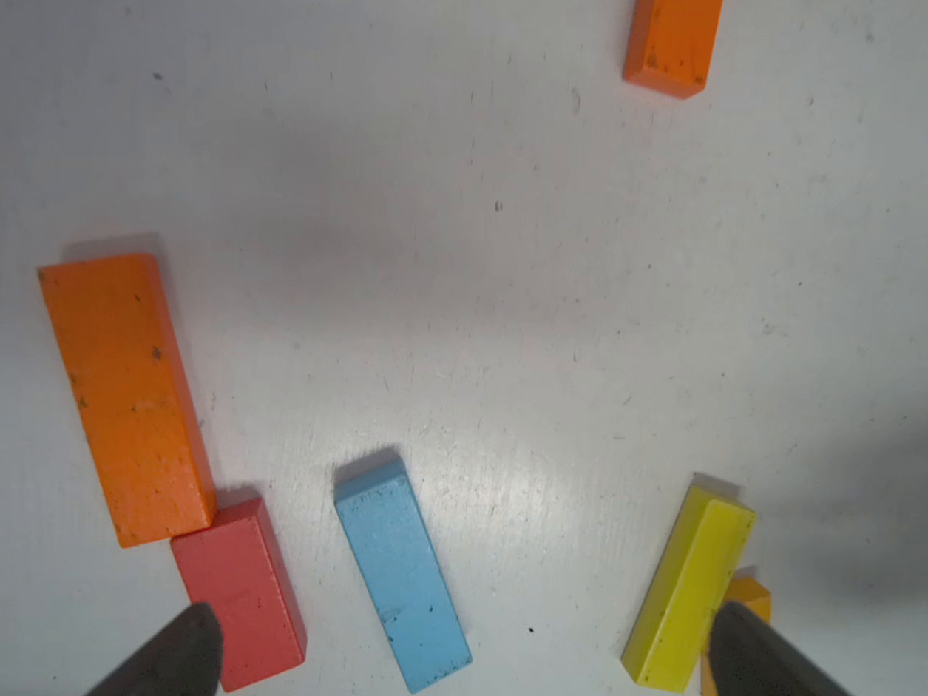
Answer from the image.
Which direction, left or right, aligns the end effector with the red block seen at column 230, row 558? left
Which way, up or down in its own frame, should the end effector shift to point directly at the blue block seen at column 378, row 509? down
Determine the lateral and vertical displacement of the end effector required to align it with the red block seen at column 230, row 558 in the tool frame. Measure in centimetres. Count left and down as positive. 7.6, 6.3
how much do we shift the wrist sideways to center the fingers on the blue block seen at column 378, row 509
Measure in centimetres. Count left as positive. 2.3
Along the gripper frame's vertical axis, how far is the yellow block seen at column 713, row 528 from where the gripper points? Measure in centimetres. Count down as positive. 9.0
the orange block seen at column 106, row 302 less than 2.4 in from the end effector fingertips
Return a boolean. False
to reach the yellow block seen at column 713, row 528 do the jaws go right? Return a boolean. True
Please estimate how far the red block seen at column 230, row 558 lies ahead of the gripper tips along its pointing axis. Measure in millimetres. 64
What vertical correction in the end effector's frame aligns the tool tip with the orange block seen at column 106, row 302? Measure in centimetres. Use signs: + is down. -2.4
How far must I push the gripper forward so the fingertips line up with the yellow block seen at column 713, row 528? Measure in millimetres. 104
